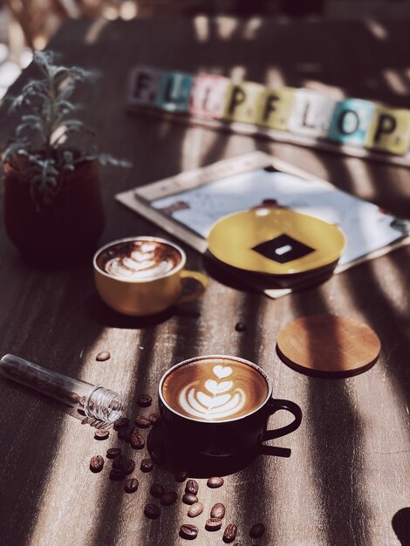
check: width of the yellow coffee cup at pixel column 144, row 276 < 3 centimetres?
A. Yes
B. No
B

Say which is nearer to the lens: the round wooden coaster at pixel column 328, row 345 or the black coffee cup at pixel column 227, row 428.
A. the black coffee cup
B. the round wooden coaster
A

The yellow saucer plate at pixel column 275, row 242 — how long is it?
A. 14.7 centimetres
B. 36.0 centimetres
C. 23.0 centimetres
A

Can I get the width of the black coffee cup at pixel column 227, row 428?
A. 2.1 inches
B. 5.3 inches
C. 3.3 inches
C

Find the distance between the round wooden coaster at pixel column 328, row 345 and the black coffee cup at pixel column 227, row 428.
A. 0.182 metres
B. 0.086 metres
A

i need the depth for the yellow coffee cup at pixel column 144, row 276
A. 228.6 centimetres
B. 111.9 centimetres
B

